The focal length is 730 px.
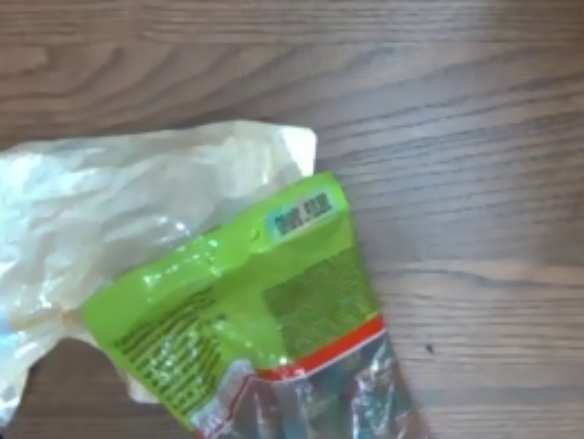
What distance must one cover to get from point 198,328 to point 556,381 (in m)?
0.203

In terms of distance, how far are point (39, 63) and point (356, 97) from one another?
17.3cm

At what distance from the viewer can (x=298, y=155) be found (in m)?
0.400

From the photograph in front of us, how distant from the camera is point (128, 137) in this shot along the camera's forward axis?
39.6 cm

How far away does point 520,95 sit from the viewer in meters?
0.394

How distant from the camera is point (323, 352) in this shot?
384 millimetres

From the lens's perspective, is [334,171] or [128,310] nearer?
[128,310]

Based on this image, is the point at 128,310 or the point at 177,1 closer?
the point at 128,310

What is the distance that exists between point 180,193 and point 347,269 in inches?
3.79

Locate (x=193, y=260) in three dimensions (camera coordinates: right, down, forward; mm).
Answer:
(-48, 20, 371)

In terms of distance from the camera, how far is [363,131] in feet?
1.314

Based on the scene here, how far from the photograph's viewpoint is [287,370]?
1.257 ft

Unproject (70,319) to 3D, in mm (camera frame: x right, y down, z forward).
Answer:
(-113, 51, 393)

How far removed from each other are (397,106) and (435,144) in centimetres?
3.0

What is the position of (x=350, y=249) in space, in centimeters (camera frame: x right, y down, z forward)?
(3.2, 1.6, 38.9)

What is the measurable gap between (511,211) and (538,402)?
0.362 feet

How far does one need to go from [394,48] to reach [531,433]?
0.232 m

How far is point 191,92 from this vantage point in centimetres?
40.5

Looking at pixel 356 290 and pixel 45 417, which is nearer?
pixel 356 290

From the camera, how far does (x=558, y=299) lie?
400mm

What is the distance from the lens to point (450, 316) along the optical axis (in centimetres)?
40.4
